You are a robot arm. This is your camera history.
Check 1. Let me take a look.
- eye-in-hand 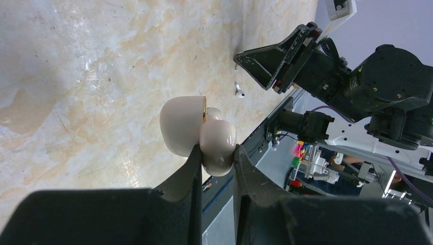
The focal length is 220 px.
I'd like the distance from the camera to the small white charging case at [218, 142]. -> The depth is 122 mm.
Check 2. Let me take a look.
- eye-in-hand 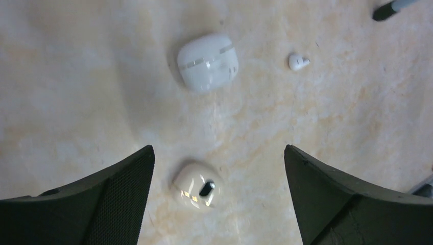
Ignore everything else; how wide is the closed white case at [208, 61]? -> It's about 52 mm across.
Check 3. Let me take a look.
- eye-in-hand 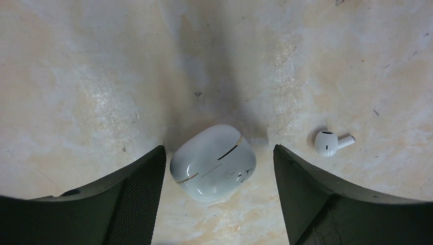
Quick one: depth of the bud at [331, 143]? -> It's about 152 mm away.
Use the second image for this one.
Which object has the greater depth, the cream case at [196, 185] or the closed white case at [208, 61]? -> It's the cream case.
